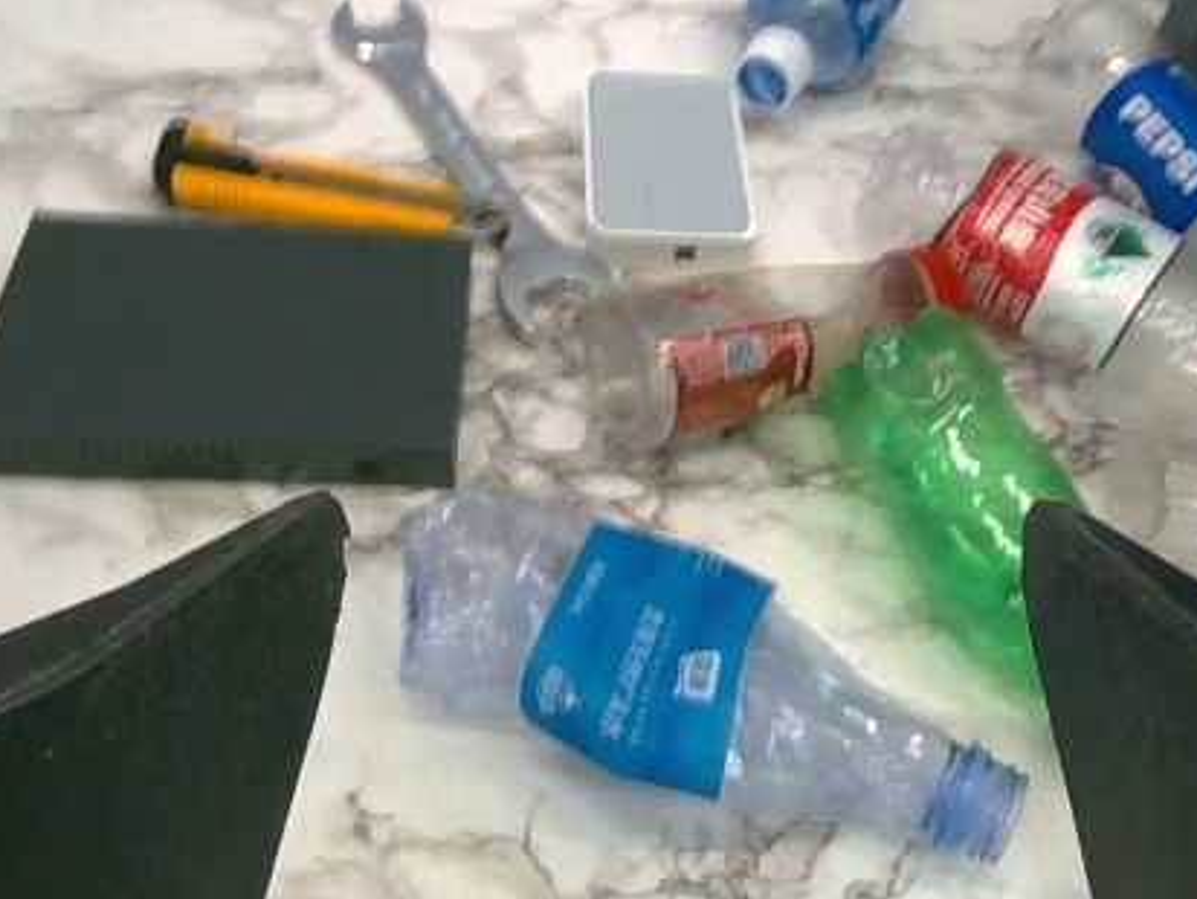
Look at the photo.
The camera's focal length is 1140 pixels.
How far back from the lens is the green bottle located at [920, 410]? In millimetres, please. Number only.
377
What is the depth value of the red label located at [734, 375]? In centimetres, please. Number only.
38.6
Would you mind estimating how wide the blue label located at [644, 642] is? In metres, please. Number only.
0.059
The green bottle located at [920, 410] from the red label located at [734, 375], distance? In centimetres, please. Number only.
6.3
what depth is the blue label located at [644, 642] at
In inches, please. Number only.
13.4
